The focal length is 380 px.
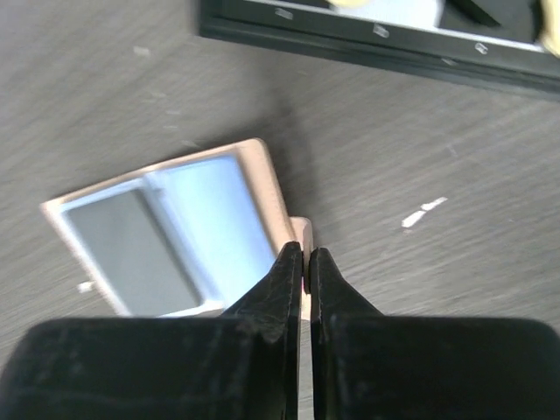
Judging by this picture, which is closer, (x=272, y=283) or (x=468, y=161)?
(x=272, y=283)

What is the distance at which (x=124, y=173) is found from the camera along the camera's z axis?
229 millimetres

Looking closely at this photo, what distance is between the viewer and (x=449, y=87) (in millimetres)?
168

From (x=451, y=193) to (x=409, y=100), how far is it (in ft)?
0.178

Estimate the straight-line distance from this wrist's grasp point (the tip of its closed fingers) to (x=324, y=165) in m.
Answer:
0.066

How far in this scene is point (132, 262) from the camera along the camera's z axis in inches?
9.61

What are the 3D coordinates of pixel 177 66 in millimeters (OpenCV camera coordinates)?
(-51, -72, 194)

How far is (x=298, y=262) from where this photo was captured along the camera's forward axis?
0.392ft

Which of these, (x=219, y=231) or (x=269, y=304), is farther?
(x=219, y=231)

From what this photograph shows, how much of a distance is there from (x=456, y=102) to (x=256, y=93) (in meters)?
0.097

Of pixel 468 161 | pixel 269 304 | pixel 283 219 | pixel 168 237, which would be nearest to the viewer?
pixel 269 304

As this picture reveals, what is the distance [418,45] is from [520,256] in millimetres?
135

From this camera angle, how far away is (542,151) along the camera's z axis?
171 mm

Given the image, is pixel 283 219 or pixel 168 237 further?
pixel 168 237

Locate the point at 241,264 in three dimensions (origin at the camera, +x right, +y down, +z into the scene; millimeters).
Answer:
(-22, 32, 224)

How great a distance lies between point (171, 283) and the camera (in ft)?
0.802

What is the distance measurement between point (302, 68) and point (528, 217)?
0.458 ft

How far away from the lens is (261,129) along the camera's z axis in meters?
0.198

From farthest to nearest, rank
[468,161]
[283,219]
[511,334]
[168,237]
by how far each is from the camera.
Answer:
[168,237] > [283,219] > [468,161] > [511,334]

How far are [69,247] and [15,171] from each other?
5.6 cm

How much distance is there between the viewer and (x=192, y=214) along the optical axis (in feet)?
0.718

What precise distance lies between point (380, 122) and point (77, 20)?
0.518 ft

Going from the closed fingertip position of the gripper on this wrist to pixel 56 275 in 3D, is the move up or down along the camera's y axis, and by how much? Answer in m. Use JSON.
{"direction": "down", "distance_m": 0.028}

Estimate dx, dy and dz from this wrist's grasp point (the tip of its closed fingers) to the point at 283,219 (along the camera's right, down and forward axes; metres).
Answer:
(-0.009, -0.012, 0.058)

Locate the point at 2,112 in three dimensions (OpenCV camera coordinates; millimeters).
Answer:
(-157, -55, 229)

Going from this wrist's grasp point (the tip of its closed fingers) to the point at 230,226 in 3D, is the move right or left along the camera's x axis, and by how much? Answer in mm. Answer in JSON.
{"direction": "left", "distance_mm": 38}

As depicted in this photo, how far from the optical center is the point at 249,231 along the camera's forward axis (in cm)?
21.2
